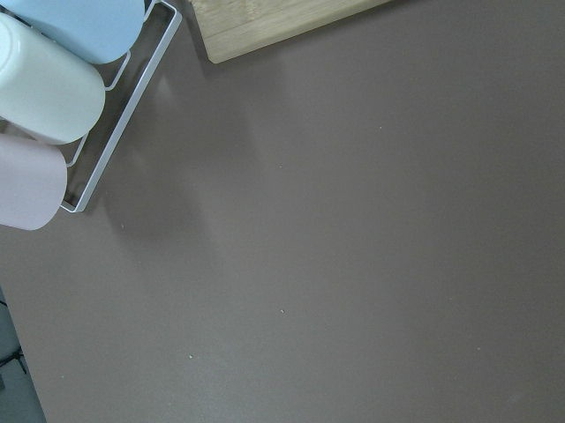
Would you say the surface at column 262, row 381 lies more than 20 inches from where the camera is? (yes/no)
no

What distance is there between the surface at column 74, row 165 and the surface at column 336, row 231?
10.9 inches

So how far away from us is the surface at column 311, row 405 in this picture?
16.2 inches

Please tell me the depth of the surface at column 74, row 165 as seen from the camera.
16.7 inches

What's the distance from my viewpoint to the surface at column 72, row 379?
17.6 inches

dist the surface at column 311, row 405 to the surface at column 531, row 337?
8.6 inches

